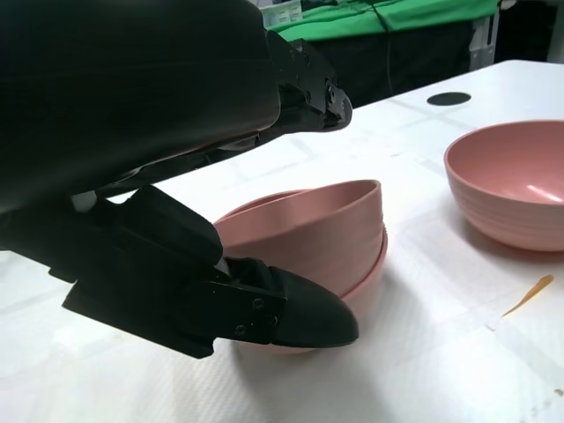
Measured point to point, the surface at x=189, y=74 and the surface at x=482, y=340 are 205 mm apart.
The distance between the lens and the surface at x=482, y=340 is 194 mm.
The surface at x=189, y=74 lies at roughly 70 mm from the camera.
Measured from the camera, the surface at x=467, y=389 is 174 mm away.
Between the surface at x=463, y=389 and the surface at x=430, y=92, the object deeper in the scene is the surface at x=430, y=92.
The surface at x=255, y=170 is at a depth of 453 mm.
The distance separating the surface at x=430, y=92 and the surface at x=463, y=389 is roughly 506 mm.
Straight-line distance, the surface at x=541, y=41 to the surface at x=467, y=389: 1336 mm.
